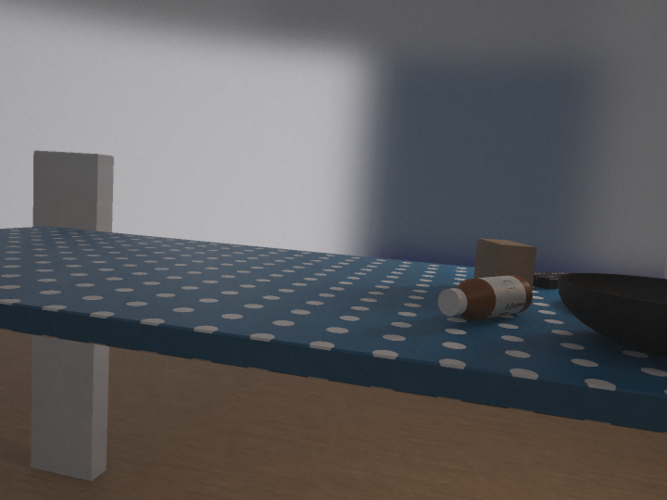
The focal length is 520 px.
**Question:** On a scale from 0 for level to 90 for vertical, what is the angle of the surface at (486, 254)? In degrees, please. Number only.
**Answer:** 90

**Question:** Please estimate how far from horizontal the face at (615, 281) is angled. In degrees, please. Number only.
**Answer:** 82

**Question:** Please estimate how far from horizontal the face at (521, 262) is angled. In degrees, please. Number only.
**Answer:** 90

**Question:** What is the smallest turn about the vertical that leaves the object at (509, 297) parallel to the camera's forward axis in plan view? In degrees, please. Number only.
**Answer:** 50

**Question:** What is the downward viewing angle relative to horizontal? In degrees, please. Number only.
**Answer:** 6

